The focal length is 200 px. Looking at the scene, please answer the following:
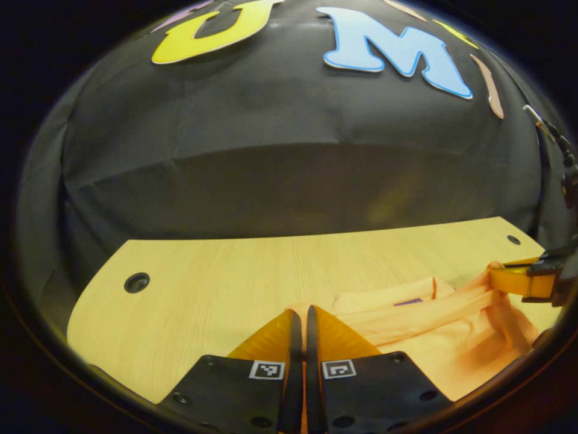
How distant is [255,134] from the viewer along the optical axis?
0.980 ft

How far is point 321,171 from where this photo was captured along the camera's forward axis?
12.68 inches

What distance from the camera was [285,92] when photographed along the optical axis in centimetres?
26.7

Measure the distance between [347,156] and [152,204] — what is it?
42.1 cm

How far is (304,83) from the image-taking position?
0.258 metres

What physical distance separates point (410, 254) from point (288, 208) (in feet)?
0.784

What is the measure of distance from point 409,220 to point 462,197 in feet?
0.593

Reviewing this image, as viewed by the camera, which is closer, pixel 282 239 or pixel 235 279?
pixel 235 279

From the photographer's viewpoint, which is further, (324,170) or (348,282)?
(324,170)

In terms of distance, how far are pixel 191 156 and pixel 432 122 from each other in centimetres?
48.3

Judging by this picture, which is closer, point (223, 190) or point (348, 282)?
point (348, 282)

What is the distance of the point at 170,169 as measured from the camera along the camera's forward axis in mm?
322

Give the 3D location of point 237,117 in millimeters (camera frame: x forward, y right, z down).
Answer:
(286, -92, -196)

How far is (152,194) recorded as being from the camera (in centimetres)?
34.3

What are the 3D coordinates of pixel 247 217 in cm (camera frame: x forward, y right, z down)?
(36.3, -8.0, 0.2)

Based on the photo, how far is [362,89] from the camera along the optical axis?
25.5 cm

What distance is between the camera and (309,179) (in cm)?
32.9

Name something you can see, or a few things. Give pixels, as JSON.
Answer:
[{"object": "orange cloth shirt", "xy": [447, 337]}]
